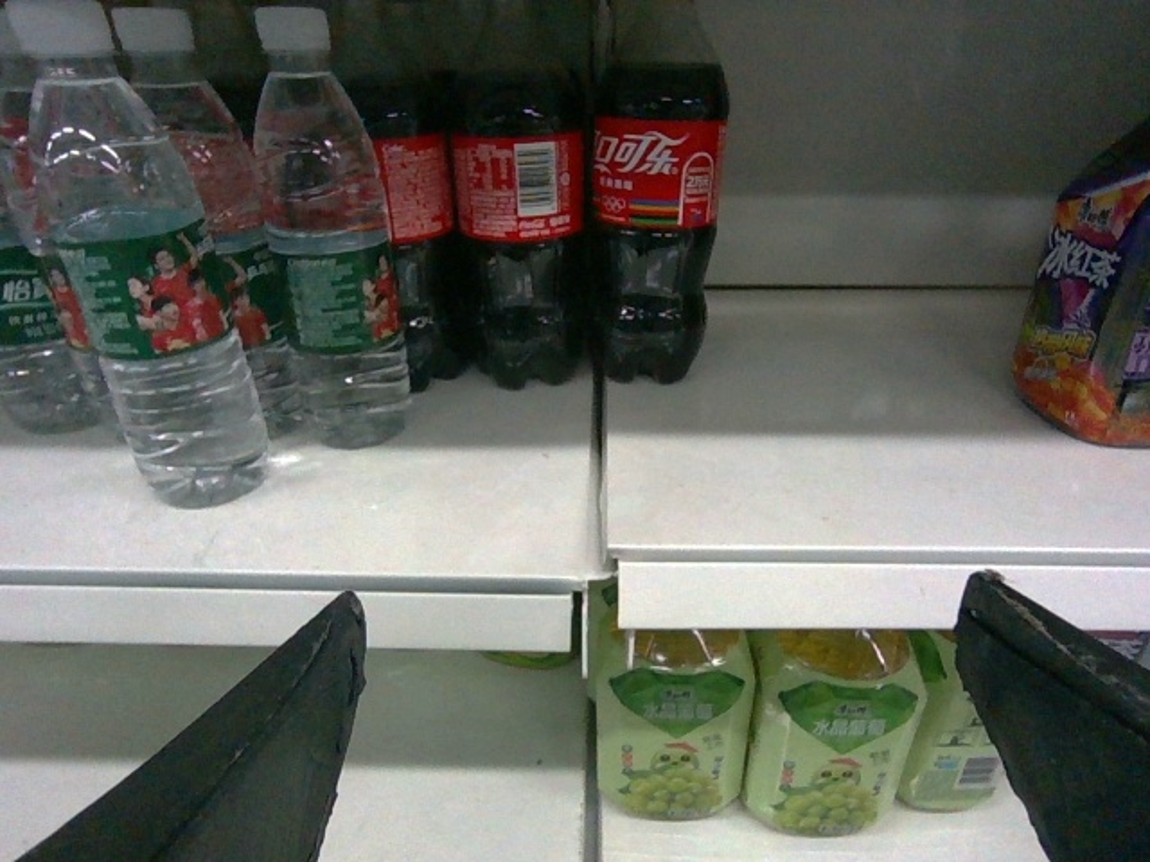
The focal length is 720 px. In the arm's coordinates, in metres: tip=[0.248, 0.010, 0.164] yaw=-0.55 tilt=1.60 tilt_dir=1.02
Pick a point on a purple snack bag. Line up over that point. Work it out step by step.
Purple snack bag: at (1091, 306)
Spot straight below the gripper: below the picture
Error right in the picture ≈ 0.256 m
Error up in the picture ≈ 0.292 m
Picture right, in the arm's axes = (cos(yaw), sin(yaw)) = (cos(-0.55), sin(-0.55)) = (0.853, -0.523)
Picture up, in the arm's axes = (-sin(yaw), cos(yaw)) = (0.523, 0.853)
Move = error right · picture right + error up · picture up = 0.256 · (0.853, -0.523) + 0.292 · (0.523, 0.853) = (0.371, 0.115) m
New position = tip + move = (0.248, 0.010) + (0.371, 0.115) = (0.619, 0.125) m
Length of the move = √(0.371² + 0.115²) = 0.388 m
Already lined up (within 0.02 m)? 0.388 ≥ 0.02, so no
